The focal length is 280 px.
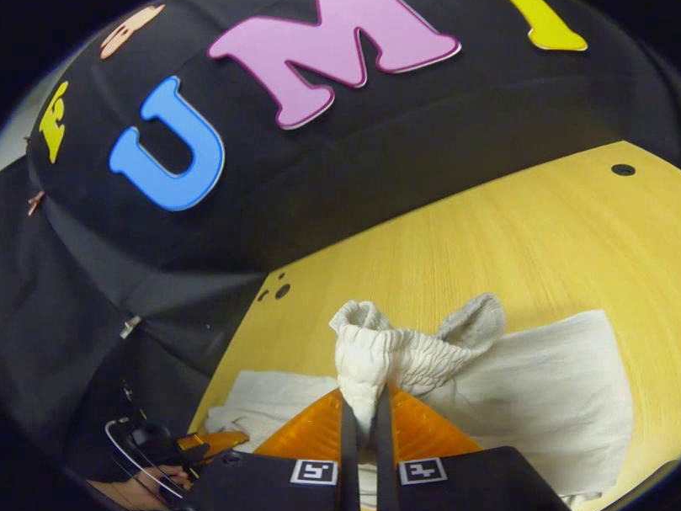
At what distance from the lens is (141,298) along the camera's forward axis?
2.226 ft

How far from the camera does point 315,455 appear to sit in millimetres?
66

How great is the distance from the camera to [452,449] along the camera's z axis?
62 mm

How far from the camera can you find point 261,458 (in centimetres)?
5.6

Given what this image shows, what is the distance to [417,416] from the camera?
0.089 m

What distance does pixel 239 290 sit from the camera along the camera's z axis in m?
0.742

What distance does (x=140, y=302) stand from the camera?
0.684 metres

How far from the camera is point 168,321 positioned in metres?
0.754

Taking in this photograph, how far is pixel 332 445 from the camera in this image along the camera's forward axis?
7.2cm
